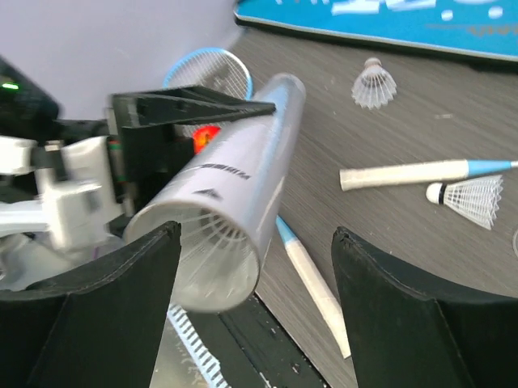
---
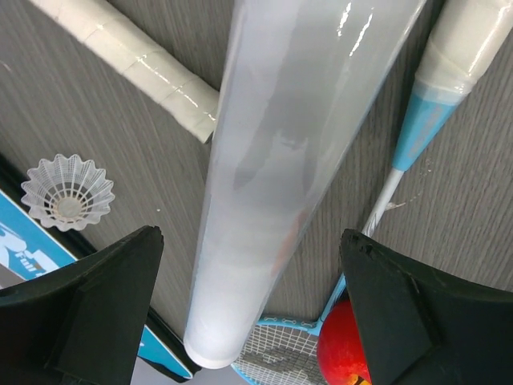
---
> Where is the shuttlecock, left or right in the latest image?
left
